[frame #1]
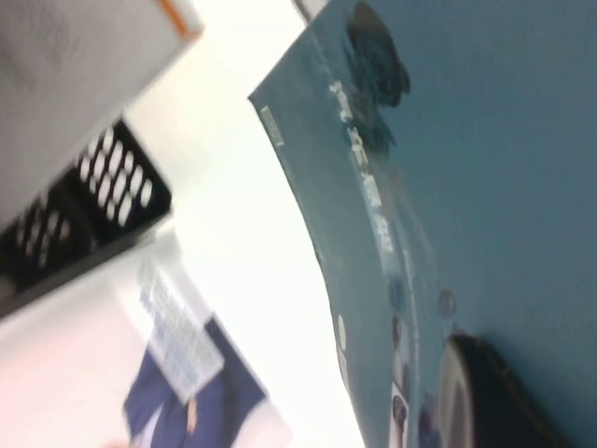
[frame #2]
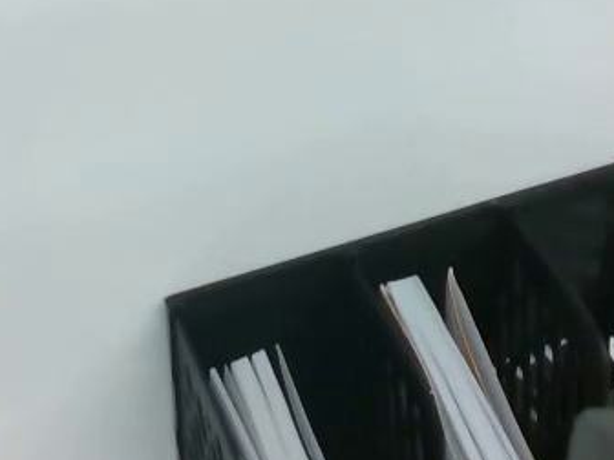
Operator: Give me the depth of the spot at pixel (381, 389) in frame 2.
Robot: About 0.466 metres
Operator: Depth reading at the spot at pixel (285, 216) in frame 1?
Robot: About 0.754 metres
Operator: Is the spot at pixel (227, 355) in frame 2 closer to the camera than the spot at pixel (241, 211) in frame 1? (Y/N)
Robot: Y
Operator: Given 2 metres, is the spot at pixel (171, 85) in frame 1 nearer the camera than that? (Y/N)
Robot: Y
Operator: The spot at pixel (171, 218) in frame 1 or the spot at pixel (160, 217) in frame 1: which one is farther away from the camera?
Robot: The spot at pixel (171, 218) in frame 1
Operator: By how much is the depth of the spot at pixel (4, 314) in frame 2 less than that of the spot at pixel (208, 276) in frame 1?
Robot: 0.192 metres
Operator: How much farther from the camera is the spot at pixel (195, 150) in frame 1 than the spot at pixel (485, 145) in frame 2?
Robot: 0.217 metres
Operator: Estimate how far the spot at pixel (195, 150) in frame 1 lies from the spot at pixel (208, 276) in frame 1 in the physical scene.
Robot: About 0.172 metres
